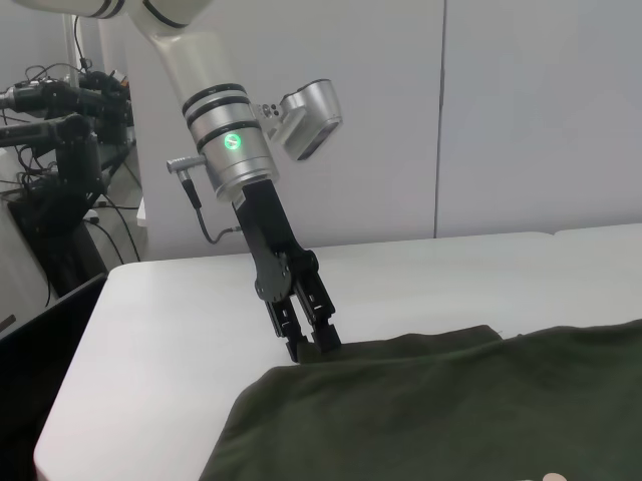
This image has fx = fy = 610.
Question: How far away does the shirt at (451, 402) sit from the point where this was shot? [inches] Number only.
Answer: 18

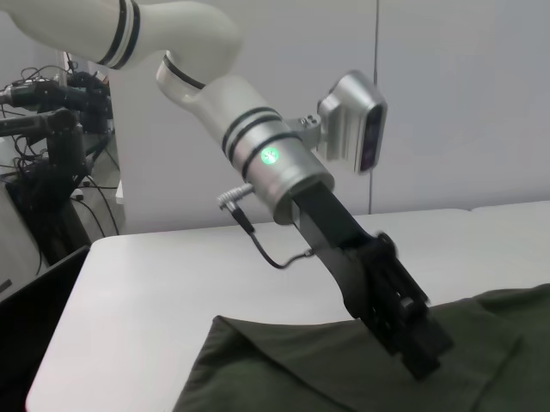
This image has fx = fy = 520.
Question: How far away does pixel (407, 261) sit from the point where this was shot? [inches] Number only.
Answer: 26

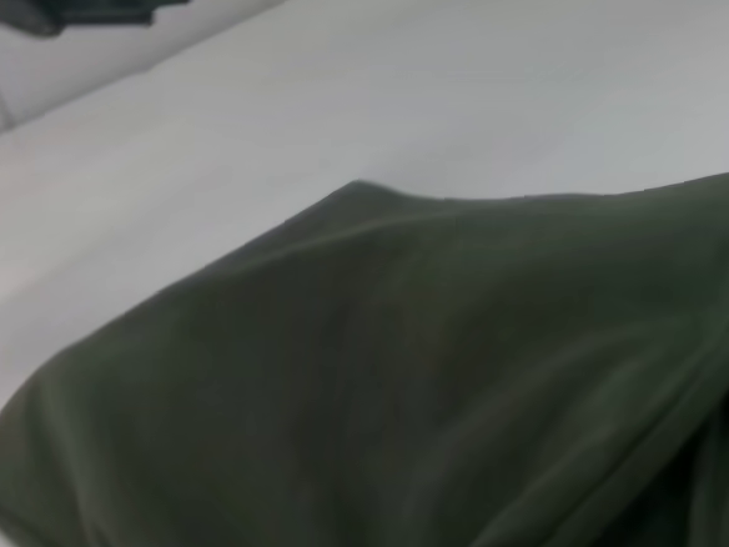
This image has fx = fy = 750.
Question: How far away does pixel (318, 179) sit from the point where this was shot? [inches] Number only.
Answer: 19

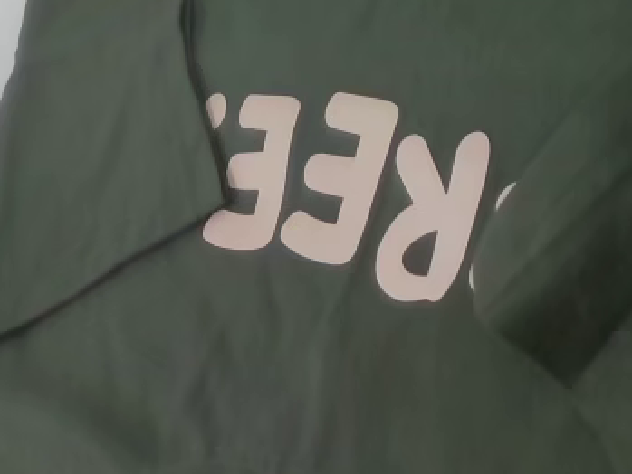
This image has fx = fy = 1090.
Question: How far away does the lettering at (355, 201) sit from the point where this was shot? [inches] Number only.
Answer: 14

